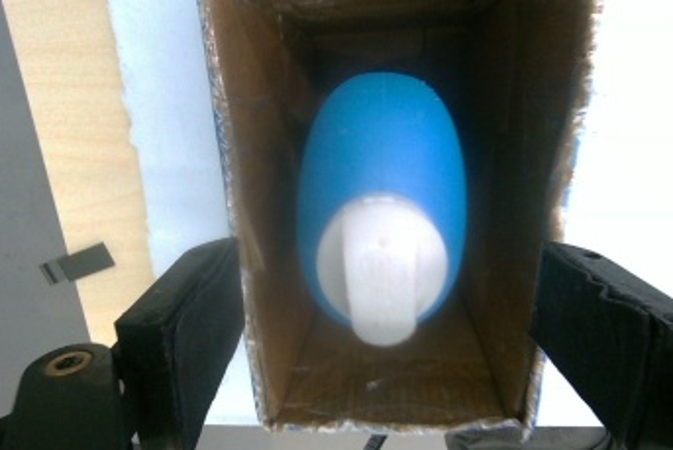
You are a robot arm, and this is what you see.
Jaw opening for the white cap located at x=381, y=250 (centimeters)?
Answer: 3.2 cm
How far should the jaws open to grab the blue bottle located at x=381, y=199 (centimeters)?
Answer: 5.1 cm
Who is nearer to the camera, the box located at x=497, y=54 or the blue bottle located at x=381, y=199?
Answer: the blue bottle
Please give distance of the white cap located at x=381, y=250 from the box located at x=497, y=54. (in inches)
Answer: 5.0 in
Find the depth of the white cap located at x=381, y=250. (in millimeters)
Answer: 98 mm
